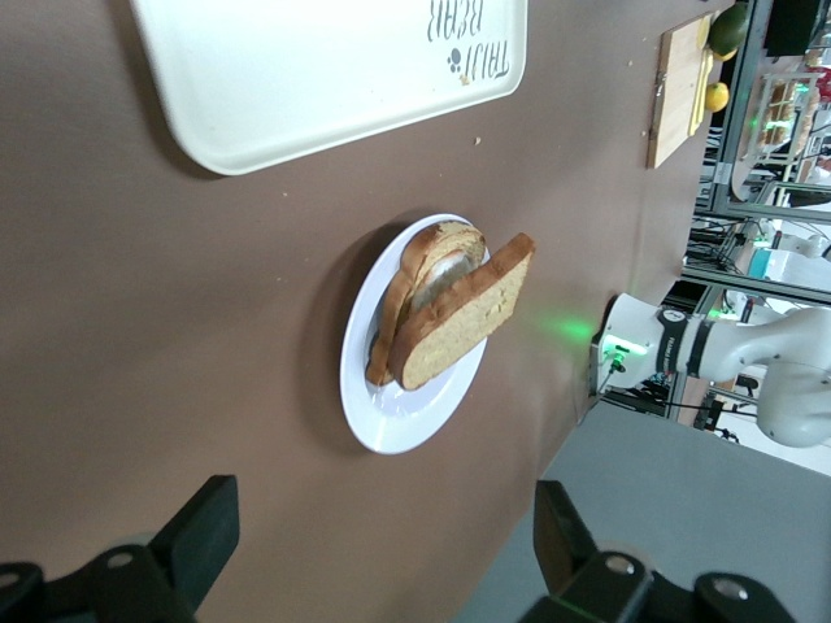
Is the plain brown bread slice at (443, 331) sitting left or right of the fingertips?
right
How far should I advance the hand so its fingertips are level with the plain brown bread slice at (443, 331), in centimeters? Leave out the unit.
22.7
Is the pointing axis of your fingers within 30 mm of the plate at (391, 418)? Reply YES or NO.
NO.
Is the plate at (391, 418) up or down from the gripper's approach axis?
down
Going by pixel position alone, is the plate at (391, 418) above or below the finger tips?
Above.
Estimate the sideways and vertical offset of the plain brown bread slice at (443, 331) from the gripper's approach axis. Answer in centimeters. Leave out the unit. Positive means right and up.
[2.8, 3.1]
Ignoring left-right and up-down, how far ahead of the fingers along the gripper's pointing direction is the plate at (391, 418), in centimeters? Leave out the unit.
28.6
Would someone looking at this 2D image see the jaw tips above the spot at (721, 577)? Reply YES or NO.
YES.
